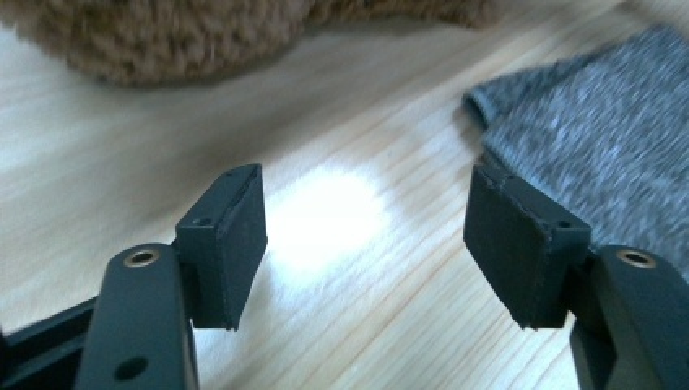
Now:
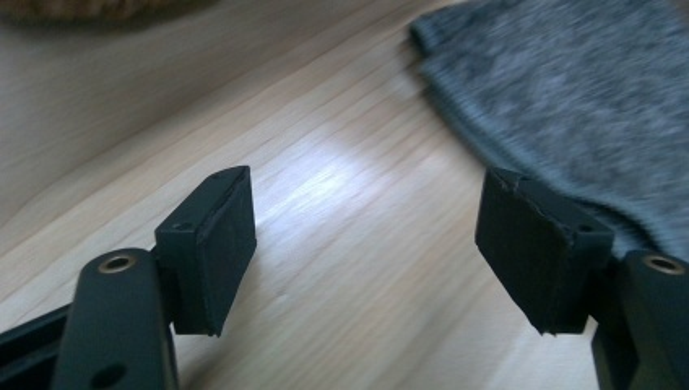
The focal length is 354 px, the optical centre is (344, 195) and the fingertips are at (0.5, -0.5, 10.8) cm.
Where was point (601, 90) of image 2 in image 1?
[660, 159]
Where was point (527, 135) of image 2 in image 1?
[589, 209]
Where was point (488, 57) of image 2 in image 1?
[548, 130]
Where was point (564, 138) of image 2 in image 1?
[627, 213]
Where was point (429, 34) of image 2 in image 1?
[487, 105]
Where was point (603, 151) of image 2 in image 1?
[669, 228]
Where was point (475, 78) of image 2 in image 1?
[535, 152]
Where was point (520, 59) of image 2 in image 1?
[580, 131]
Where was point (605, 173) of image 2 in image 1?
[675, 251]
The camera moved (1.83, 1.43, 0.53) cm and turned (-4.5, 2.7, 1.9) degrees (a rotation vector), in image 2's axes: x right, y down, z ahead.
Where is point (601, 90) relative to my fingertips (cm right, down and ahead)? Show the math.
Match in image 1: (660, 159)
Lens distortion: small
Without the rotation = (660, 159) rotated by (4.5, -2.7, -1.9) degrees = (633, 123)
Shift in y = 123 − 90 = 33 px
Pixels from centre = 123 − 195 = -72 px
Depth = (focal length × move down − pixels from centre × move ahead) / shift = (354 × 1.43 − (-72) × 0.53) / 33 = (506.22 − (-38.16)) / 33 = 544.38 / 33 = 16.5 cm
Right of the camera = (x − centre x) × depth / focal length = (601 − 344) × 16.5 / 354 = 12.0 cm
Down from the camera = (y − centre y) × depth / focal length = (90 − 195) × 16.5 / 354 = -4.9 cm
From the fingertips = (right, down, depth) − fingertips = (12.0, -4.9, 16.5) − (0.5, -0.5, 10.8) = (11.5, -4.4, 5.7) cm
Between the fingers? no
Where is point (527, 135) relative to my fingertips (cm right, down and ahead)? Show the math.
Match in image 1: (589, 209)
Lens distortion: small
Without the rotation = (589, 209) rotated by (4.5, -2.7, -1.9) degrees = (565, 174)
Shift in y = 174 − 135 = 39 px
Pixels from centre = 174 − 195 = -21 px
Depth = (focal length × move down − pixels from centre × move ahead) / shift = (354 × 1.43 − (-21) × 0.53) / 39 = (506.22 − (-11.13)) / 39 = 517.35 / 39 = 13.3 cm
Right of the camera = (x − centre x) × depth / focal length = (527 − 344) × 13.3 / 354 = 6.9 cm
Down from the camera = (y − centre y) × depth / focal length = (135 − 195) × 13.3 / 354 = -2.3 cm
From the fingertips = (right, down, depth) − fingertips = (6.9, -2.3, 13.3) − (0.5, -0.5, 10.8) = (6.4, -1.8, 2.5) cm
Between the fingers? no
